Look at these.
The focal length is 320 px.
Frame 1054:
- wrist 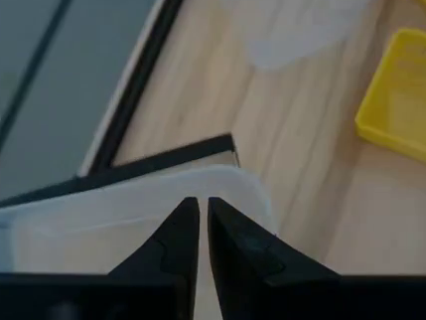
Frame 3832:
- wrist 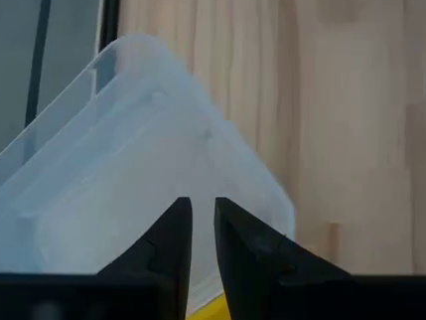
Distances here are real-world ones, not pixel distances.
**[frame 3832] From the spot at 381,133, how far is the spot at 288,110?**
approx. 10.4 cm

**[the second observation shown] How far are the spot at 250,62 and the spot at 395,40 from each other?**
approx. 16.5 cm

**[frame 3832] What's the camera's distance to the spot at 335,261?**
approx. 37.4 cm

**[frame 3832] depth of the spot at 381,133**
approx. 38.1 cm

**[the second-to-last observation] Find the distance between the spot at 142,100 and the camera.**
approx. 42.1 cm

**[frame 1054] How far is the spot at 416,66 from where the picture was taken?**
approx. 36.7 cm

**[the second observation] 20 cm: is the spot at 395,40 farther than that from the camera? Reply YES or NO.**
YES

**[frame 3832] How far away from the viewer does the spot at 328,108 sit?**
approx. 40.0 cm

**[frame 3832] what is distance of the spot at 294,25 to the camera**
approx. 42.5 cm

